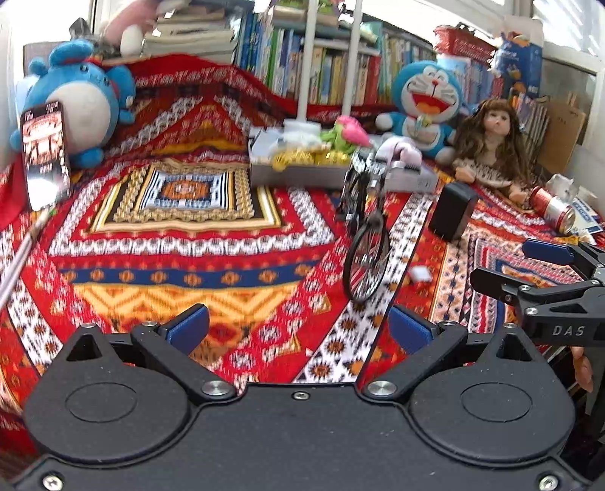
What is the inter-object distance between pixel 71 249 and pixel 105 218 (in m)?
0.06

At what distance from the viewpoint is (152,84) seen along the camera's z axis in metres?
0.44

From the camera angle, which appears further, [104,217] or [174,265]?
[104,217]

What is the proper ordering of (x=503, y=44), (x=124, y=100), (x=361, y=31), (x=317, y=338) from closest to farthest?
1. (x=317, y=338)
2. (x=124, y=100)
3. (x=361, y=31)
4. (x=503, y=44)

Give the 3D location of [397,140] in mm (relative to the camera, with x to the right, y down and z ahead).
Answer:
(146, -148, 392)

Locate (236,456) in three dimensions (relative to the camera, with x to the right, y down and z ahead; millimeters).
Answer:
(-11, 39, 39)

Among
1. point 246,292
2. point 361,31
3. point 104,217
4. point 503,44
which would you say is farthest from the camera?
point 503,44

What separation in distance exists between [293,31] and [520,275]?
24.99 inches

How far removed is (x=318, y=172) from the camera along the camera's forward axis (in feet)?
1.23

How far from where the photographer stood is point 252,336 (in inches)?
7.31

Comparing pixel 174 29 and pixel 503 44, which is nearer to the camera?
pixel 174 29

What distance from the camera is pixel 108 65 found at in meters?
0.37

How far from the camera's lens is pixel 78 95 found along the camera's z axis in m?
0.31

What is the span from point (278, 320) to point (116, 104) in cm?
50.2

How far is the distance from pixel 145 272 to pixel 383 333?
20.4cm

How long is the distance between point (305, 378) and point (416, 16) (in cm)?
103.9

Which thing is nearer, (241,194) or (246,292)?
(246,292)

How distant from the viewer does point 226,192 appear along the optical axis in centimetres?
35.0

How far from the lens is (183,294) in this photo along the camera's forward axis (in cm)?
20.6

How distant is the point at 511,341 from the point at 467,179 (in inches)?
20.98

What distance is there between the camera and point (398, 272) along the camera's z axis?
261 mm

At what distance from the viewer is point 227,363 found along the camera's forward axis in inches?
6.53

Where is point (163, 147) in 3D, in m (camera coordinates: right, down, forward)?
(-0.268, -0.179, 0.489)
